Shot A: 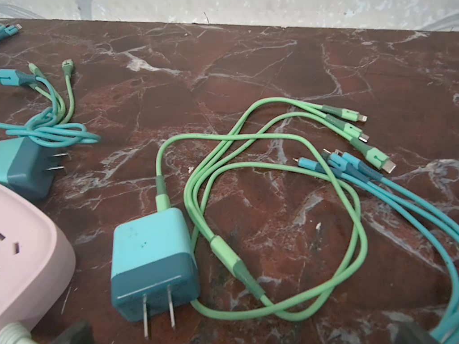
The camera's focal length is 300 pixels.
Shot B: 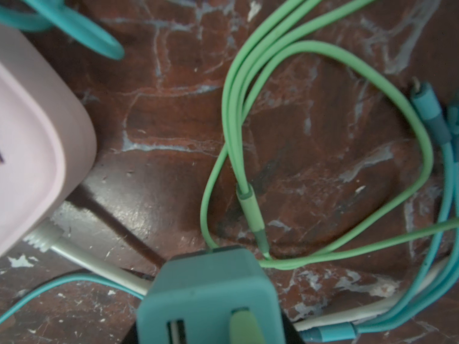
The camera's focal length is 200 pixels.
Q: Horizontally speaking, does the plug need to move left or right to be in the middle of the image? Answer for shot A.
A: right
